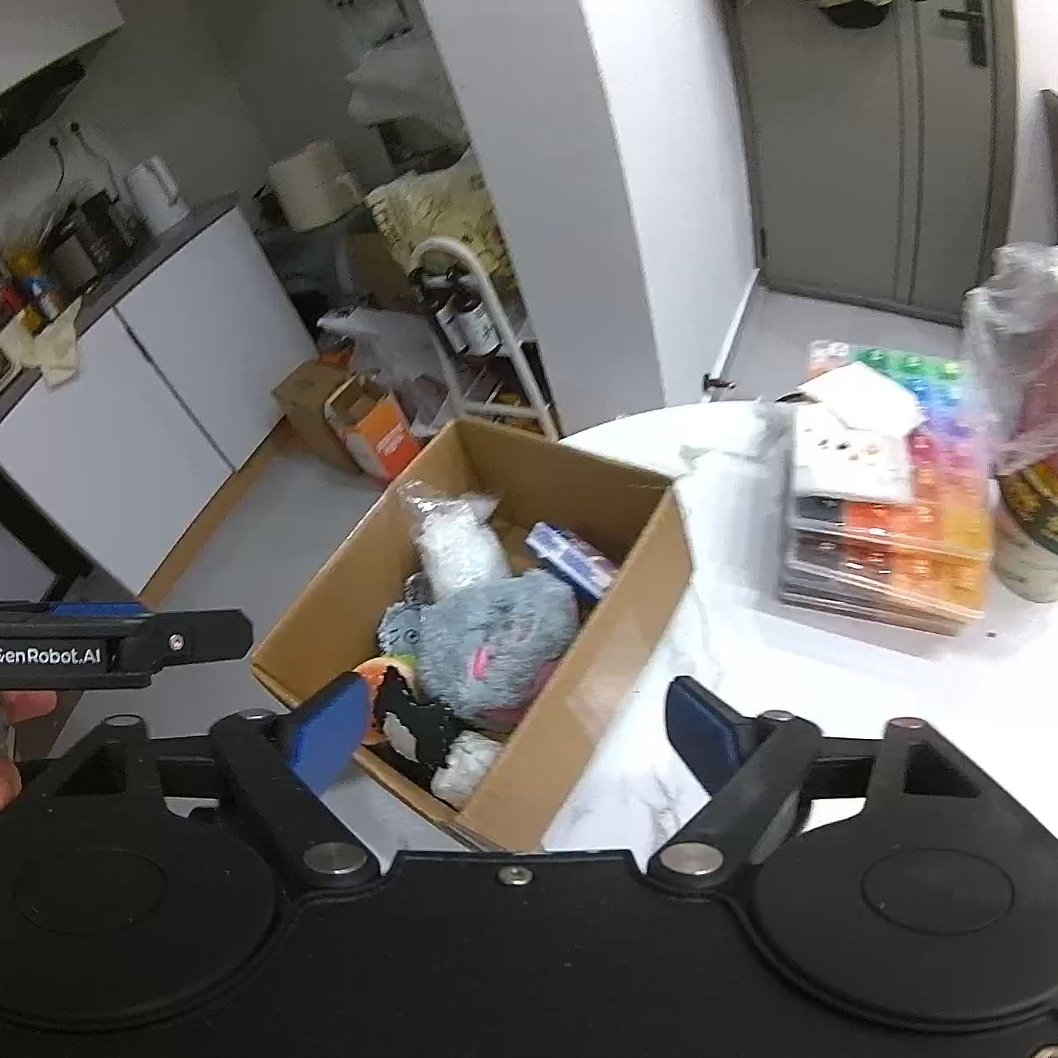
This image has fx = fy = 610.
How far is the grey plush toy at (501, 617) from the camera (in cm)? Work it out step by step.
True span ≈ 8.8 cm
Edge pixels: (445, 702), (533, 570)
Span in pixels = √((533 − 445)² + (702 − 570)²) = 159 px
Distance from the camera = focal length × true span ÷ span in pixels = 610 × 8.8 ÷ 159 = 33.8 cm
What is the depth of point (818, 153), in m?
1.284
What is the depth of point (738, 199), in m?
1.403
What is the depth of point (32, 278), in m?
1.193
